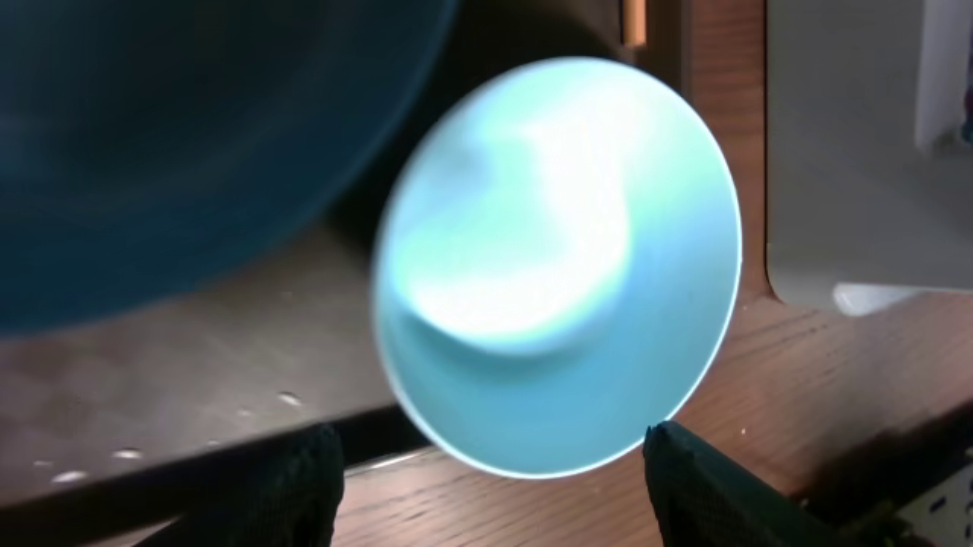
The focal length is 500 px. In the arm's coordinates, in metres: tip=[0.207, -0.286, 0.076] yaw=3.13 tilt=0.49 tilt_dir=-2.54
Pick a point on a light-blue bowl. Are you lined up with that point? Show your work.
Light-blue bowl: at (535, 415)
Where the gripper would land: (412, 359)
Error right in the image: about 0.042 m
Error up in the image: about -0.027 m
Image right, in the arm's axes = (cos(yaw), sin(yaw)) = (cos(3.13), sin(3.13)) = (-1.000, 0.012)
Image up, in the arm's axes = (-sin(yaw), cos(yaw)) = (-0.012, -1.000)
Move = error right * image right + error up * image up = 0.042 * (-1.000, 0.012) + (-0.027) * (-0.012, -1.000) = (-0.042, 0.028) m
New position = tip + move = (0.207, -0.286) + (-0.042, 0.028) = (0.165, -0.258) m
Distance to move = sqrt((-0.042)^2 + 0.028^2) = 0.050 m
Lined up (within 0.02 m)? 0.050 >= 0.02, so no
